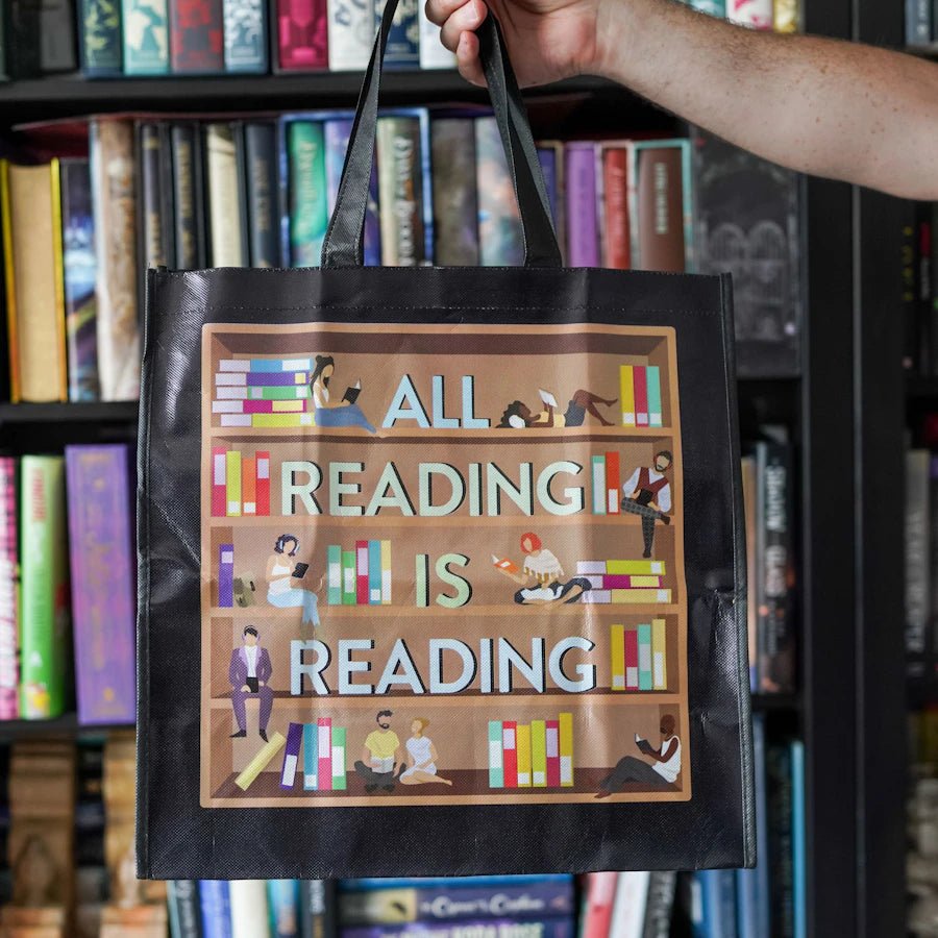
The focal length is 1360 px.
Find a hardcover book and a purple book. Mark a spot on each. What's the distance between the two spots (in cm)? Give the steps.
Hardcover book: pixel (115, 257), depth ≈ 114.5 cm
Purple book: pixel (101, 582), depth ≈ 115.0 cm
Offset across the image ≈ 27.5 cm
Depth offset = 115.0 − 114.5 = 0.5 cm
Straight-line distance = √(offset across the image² + depth offset²) = √(27.5² + 0.5²) = 27.5 cm
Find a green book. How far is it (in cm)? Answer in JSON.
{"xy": [43, 589], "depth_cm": 114.7}
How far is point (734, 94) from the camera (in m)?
0.977
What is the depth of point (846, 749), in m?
1.152
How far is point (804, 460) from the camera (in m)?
1.147
